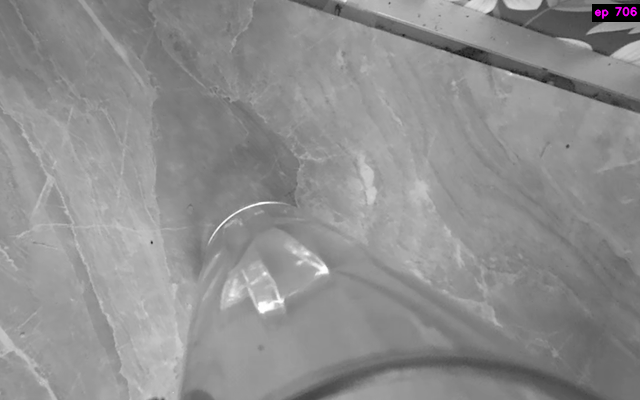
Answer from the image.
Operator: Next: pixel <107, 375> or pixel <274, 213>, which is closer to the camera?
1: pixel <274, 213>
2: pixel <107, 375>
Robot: 2: pixel <107, 375>
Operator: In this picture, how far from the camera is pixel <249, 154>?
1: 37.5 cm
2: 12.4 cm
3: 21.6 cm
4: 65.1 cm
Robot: 3: 21.6 cm
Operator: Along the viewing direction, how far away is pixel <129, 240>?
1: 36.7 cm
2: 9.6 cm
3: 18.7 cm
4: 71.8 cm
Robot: 3: 18.7 cm
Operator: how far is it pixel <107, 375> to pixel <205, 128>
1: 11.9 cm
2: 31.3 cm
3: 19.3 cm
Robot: 1: 11.9 cm
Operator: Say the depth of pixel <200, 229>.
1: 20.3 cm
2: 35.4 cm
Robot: 1: 20.3 cm
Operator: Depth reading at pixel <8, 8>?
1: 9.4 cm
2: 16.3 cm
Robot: 2: 16.3 cm
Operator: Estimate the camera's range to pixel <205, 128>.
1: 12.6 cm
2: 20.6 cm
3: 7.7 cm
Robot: 2: 20.6 cm
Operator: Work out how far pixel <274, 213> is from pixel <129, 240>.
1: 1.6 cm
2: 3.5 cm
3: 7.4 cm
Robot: 3: 7.4 cm
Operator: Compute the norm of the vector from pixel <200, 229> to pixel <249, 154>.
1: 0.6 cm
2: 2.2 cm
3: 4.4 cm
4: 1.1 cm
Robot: 3: 4.4 cm
